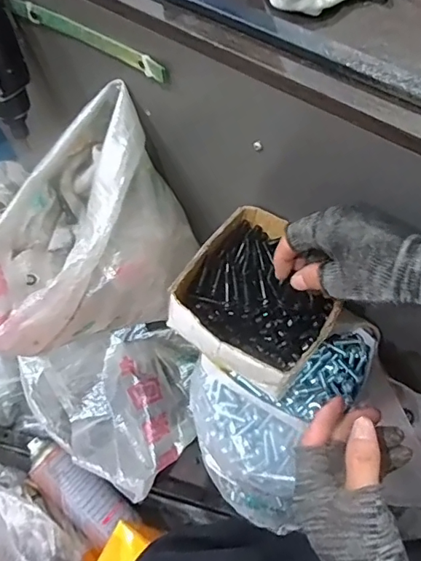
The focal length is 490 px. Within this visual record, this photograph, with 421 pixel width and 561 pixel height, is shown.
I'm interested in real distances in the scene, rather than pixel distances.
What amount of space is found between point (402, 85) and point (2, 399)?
0.765m

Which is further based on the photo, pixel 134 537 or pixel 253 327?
pixel 134 537

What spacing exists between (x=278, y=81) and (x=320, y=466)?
0.969ft

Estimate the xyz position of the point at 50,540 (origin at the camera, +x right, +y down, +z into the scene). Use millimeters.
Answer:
(-211, 346, 716)

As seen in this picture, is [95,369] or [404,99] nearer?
[404,99]

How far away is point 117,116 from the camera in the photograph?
1.570ft

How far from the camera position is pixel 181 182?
0.565m

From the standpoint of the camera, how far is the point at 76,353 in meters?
0.776

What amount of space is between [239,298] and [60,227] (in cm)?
21.7

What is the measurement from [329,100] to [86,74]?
280 millimetres

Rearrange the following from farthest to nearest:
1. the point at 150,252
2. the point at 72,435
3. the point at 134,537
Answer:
the point at 72,435, the point at 134,537, the point at 150,252

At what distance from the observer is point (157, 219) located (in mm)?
528

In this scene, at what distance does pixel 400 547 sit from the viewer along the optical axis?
0.344 meters

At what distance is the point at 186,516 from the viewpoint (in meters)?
0.788

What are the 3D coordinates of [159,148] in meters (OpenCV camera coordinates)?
(-0.054, -0.145, 0.529)

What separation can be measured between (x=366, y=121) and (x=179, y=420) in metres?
0.562

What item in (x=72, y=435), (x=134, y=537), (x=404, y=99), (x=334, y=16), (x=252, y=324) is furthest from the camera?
(x=72, y=435)

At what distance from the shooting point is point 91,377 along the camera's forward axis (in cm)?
79.1

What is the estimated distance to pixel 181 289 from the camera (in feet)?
1.459

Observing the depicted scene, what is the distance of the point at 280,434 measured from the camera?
567mm

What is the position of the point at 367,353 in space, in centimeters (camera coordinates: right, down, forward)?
(17.9, 8.2, 55.2)

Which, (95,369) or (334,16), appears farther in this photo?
(95,369)

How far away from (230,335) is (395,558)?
0.219 meters
